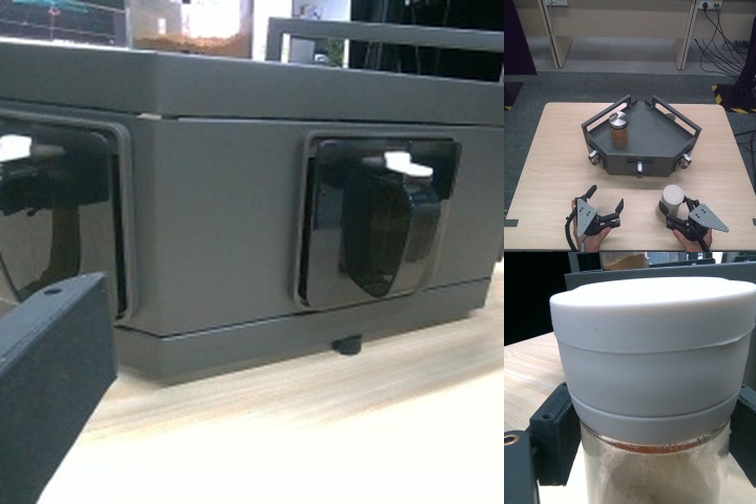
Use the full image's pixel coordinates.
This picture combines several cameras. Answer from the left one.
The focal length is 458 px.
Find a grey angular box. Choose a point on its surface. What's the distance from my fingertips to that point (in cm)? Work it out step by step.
Where the fingertips would meet: at (328, 283), depth ≈ 11.4 cm
Grey angular box: at (223, 211), depth ≈ 19.3 cm
Forward = object depth - fingertip depth = 19.3 - 11.4 = 7.9 cm
Right of the fingertips ≈ -3.7 cm
Down from the fingertips ≈ -2.5 cm
Total distance = sqrt(forward^2 + right^2 + down^2) = sqrt(7.9^2 + (-3.7)^2 + (-2.5)^2) = 9.1 cm
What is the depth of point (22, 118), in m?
0.184
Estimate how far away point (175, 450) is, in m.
0.182
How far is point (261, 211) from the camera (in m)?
0.201
